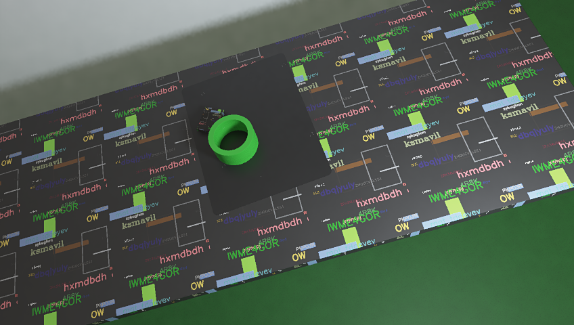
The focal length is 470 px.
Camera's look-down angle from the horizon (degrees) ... 63
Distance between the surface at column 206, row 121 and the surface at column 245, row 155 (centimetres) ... 14.3
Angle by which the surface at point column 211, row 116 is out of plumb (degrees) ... 90
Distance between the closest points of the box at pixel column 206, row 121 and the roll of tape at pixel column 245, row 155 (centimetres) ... 0.6
